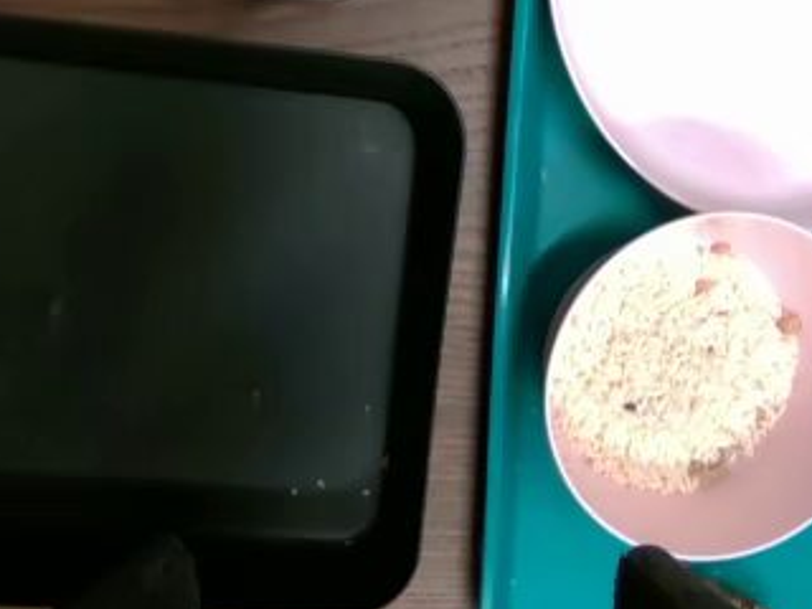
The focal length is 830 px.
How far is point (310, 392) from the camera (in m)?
0.31
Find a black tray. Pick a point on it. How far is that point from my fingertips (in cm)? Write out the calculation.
Where the fingertips would meet: pixel (400, 579), depth ≈ 9.5 cm
Black tray: pixel (31, 260), depth ≈ 28.7 cm
Ahead = object depth - fingertip depth = 28.7 - 9.5 = 19.2 cm
Right of the fingertips ≈ -13.1 cm
Down from the fingertips ≈ -4.3 cm
Total distance = √(ahead² + right² + down²) = √(19.2² + (-13.1)² + (-4.3)²) = 23.6 cm
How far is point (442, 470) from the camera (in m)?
0.32
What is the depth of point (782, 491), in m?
0.30
